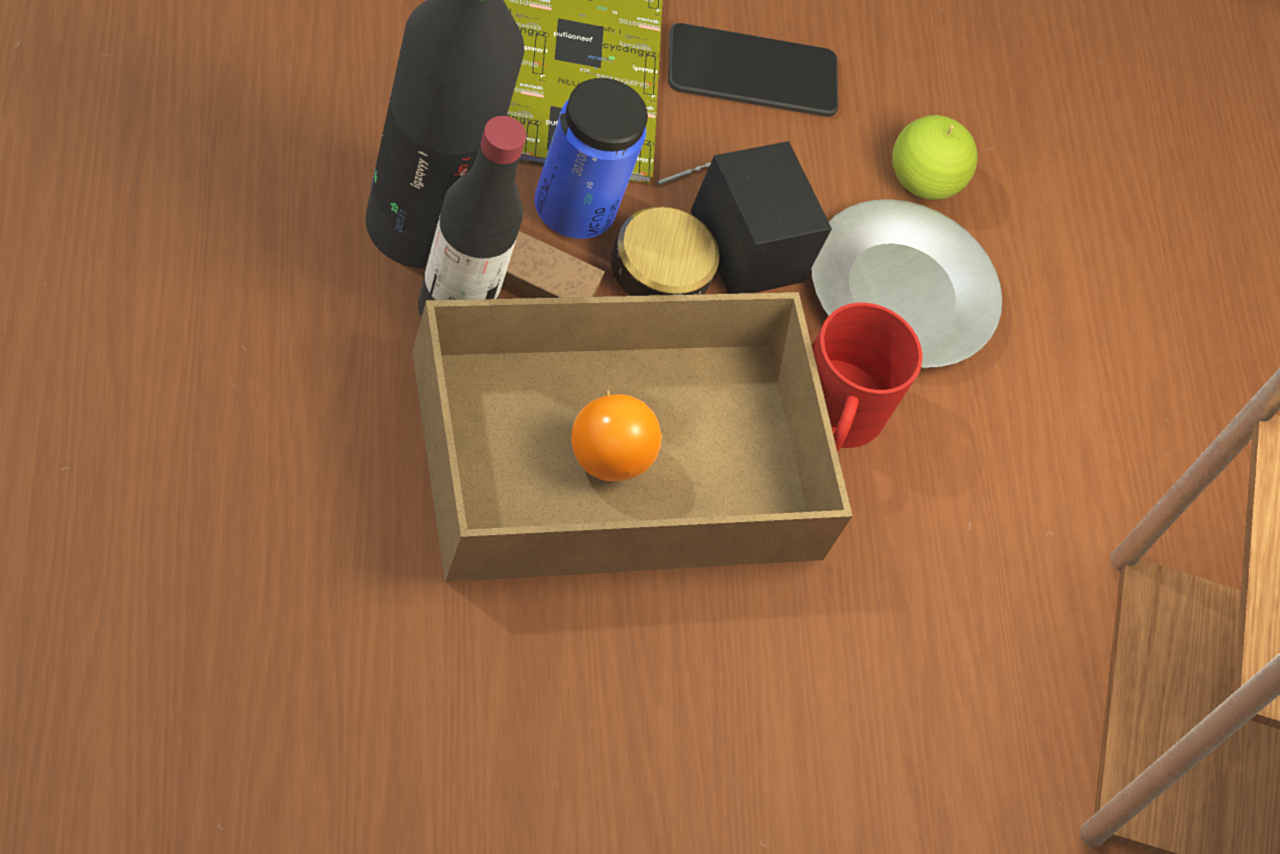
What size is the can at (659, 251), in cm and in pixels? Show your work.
Real size ≈ 8.6 cm
Edges: (613, 251), (717, 251)
Size in pixels = 717 - 613 = 104 px
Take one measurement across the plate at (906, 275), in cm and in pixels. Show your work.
Real size ≈ 16.0 cm
Edges: (830, 233), (996, 326)
Size in pixels = √((996 - 830)² + (326 - 233)²) = 190 px
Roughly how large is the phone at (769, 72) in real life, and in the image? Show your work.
Real size ≈ 15.3 cm
Edges: (669, 55), (837, 84)
Size in pixels = √((837 - 669)² + (84 - 55)²) = 170 px
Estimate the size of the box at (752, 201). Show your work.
Real size ≈ 12.2 cm
Edges: (730, 152), (790, 284)
Size in pixels = √((790 - 730)² + (284 - 152)²) = 145 px
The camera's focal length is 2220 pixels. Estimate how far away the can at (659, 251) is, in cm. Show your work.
Distance = focal length × real size / size in pixels = 2220 × 8.6 / 104 = 183.6 cm
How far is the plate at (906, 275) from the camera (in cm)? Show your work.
Distance = focal length × real size / size in pixels = 2220 × 16.0 / 190 = 186.9 cm
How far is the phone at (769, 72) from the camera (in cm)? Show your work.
Distance = focal length × real size / size in pixels = 2220 × 15.3 / 170 = 199.8 cm
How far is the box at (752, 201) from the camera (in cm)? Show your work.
Distance = focal length × real size / size in pixels = 2220 × 12.2 / 145 = 186.8 cm
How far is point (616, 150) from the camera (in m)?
1.731
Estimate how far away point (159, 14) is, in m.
1.850
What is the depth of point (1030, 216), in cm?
195.7
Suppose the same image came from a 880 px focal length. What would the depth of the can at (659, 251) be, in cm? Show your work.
Distance = focal length × real size / size in pixels = 880 × 8.6 / 104 = 72.8 cm
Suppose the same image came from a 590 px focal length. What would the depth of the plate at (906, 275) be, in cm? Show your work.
Distance = focal length × real size / size in pixels = 590 × 16.0 / 190 = 49.7 cm
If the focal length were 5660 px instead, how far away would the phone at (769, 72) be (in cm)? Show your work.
Distance = focal length × real size / size in pixels = 5660 × 15.3 / 170 = 509.4 cm
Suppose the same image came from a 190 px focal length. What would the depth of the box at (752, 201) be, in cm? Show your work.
Distance = focal length × real size / size in pixels = 190 × 12.2 / 145 = 16.0 cm
